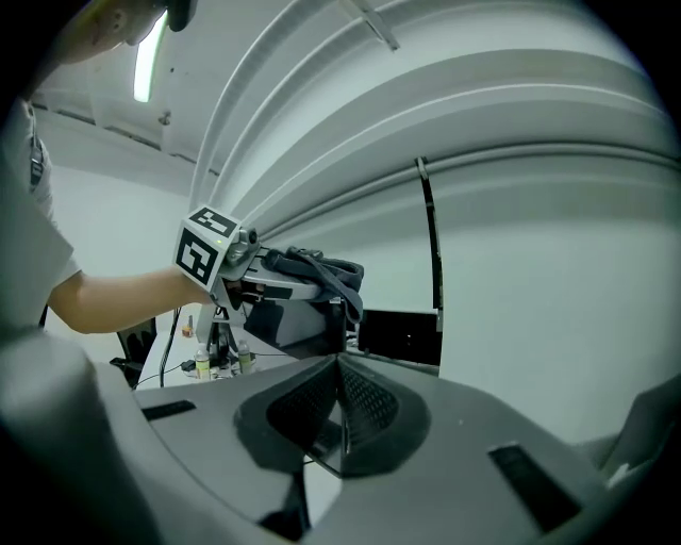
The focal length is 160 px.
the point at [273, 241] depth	1274mm
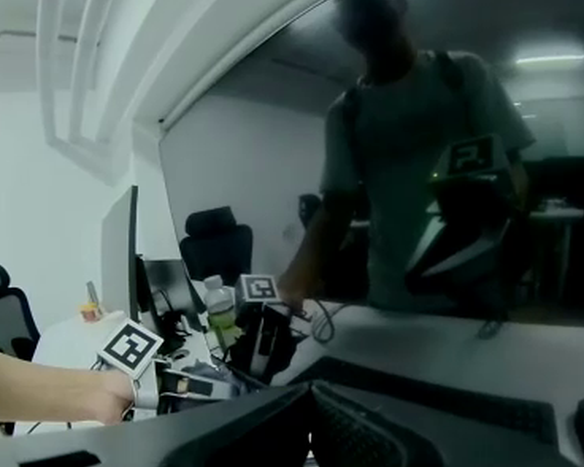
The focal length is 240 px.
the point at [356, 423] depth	67mm
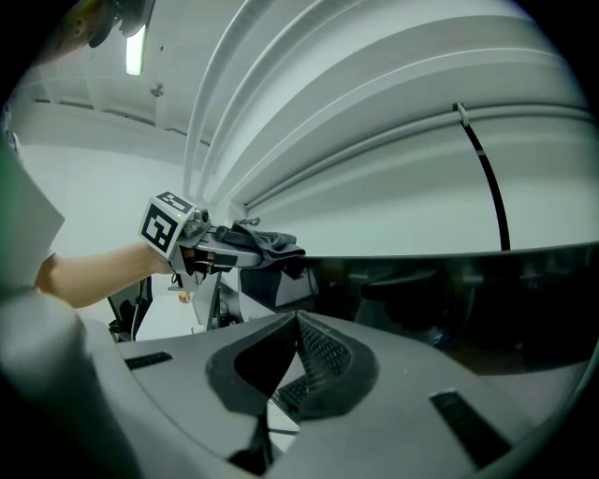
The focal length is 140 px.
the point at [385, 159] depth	491mm
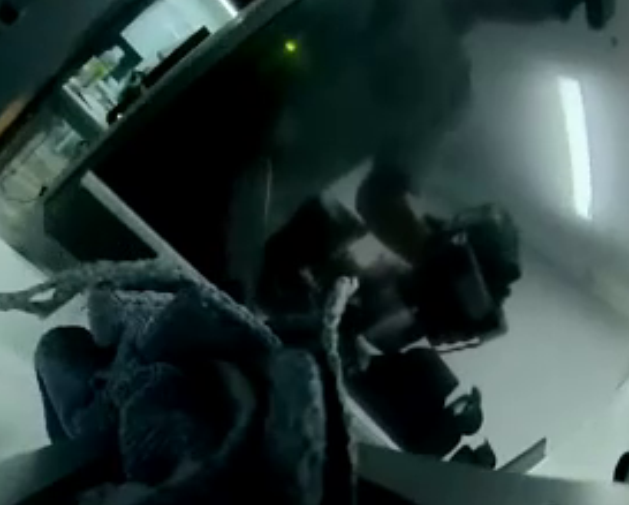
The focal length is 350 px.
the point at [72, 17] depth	318mm
